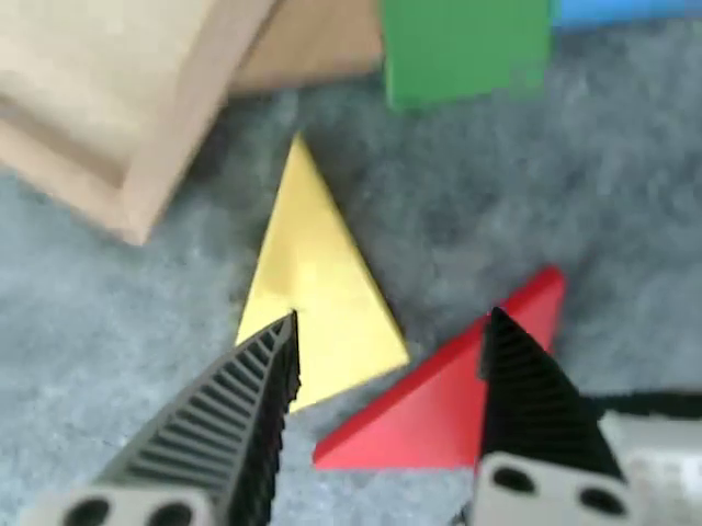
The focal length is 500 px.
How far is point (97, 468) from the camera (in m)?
0.16
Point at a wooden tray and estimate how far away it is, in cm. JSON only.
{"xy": [115, 84], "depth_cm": 10.2}
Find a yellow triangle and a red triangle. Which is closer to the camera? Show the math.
Yellow triangle: at (313, 273), depth ≈ 12.4 cm
Red triangle: at (425, 422), depth ≈ 14.9 cm
Comparison: 12.4 < 14.9
Closer to the camera: yellow triangle
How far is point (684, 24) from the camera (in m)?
0.10
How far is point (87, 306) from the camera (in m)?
0.13
